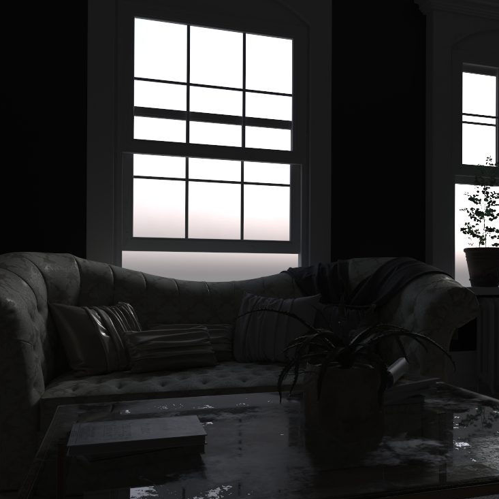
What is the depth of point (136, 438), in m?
1.472
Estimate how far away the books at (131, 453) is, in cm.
154.6
